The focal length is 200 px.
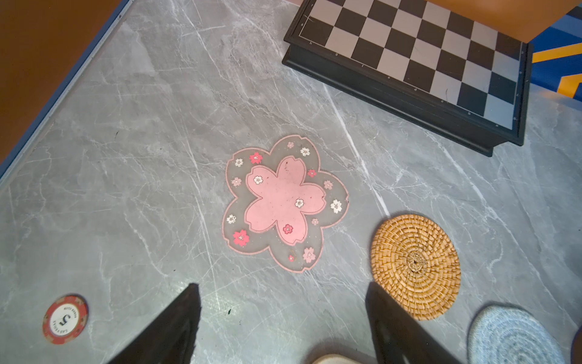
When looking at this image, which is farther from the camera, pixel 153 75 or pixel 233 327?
pixel 153 75

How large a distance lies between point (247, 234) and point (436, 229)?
0.23 metres

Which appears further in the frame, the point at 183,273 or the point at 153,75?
the point at 153,75

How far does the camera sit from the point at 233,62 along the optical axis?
29.1cm

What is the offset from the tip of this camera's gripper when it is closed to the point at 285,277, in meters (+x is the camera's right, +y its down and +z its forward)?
(0.003, 0.052, 0.134)

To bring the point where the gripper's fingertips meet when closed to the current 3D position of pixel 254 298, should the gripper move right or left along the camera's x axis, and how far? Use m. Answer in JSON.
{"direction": "left", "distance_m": 0.030}

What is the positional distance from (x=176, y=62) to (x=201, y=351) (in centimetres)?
33.0

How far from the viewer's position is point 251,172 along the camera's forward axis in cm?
25.3

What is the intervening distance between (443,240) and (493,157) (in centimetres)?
14.3

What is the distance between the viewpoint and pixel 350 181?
0.851 ft

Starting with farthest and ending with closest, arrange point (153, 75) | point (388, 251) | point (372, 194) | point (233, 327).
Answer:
point (153, 75)
point (372, 194)
point (388, 251)
point (233, 327)

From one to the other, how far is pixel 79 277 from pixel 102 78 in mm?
231

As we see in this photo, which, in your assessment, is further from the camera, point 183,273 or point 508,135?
point 508,135

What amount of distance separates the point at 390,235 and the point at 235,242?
0.594 ft

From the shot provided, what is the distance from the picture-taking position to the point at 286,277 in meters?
0.23

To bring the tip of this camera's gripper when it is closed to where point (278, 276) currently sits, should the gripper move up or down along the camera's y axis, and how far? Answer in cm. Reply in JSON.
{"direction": "down", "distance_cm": 5.1}

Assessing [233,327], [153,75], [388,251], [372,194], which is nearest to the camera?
[233,327]

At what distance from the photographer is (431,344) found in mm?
60

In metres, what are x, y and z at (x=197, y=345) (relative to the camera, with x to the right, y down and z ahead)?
(-0.087, 0.158, 0.207)

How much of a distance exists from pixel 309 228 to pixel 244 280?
9.0cm

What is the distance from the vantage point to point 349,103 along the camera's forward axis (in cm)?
28.7

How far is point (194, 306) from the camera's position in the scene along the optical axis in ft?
0.29

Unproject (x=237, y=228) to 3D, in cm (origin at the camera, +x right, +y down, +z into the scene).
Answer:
(-5.3, 5.4, 23.6)

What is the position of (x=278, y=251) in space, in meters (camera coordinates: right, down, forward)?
(-0.006, 0.078, 0.233)

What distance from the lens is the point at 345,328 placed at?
219mm

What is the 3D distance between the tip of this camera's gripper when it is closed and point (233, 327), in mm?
160

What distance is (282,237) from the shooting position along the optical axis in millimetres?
236
